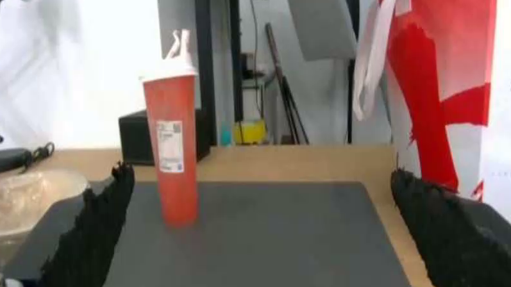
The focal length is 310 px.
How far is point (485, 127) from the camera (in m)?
0.309
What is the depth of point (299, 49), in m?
3.043
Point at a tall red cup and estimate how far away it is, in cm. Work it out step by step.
Location: (170, 90)
Opposite edges: (149, 128), (194, 128)
Span in pixels = 194 - 149 = 45 px
Actual span ≈ 6.7 cm
Distance from the camera = focal length · actual span / span in pixels = 310 · 6.7 / 45 = 46.2 cm
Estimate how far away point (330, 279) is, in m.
0.364
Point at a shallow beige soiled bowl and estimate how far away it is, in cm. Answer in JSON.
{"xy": [3, 210], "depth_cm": 46.3}
